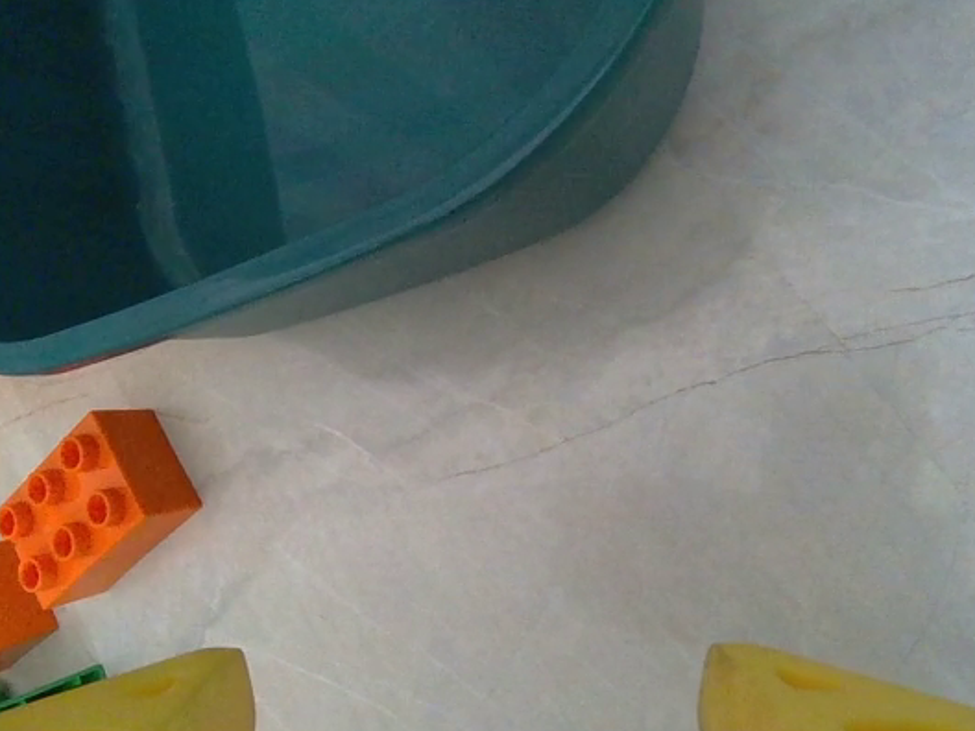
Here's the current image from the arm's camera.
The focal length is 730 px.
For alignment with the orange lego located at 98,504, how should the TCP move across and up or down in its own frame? Move 3.6 inches left and 1.1 inches down.
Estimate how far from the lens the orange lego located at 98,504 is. About 7.0 inches.
